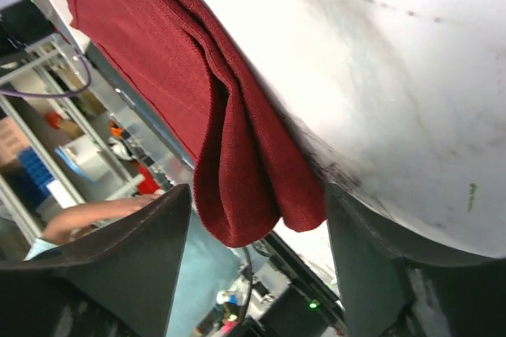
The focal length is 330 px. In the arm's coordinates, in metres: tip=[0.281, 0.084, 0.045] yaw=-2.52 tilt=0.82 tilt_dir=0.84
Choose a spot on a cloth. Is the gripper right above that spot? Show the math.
Cloth: pixel (130, 2)
Where the gripper would land: (279, 170)
Offset right in the picture ~ -0.133 m
Offset up in the picture ~ 0.019 m
Picture right, in the arm's axes = (cos(yaw), sin(yaw)) = (cos(-2.52), sin(-2.52)) = (-0.813, -0.582)
Picture up, in the arm's axes = (-sin(yaw), cos(yaw)) = (0.582, -0.813)
Move = offset right * picture right + offset up * picture up = -0.133 * (-0.813, -0.582) + 0.019 * (0.582, -0.813) = (0.119, 0.062) m
Goal = tip + move = (0.281, 0.084) + (0.119, 0.062) = (0.400, 0.146) m
Length of the move = sqrt(0.119**2 + 0.062**2) = 0.134 m
Lined up (within 0.02 m)? 0.134 >= 0.02, so no
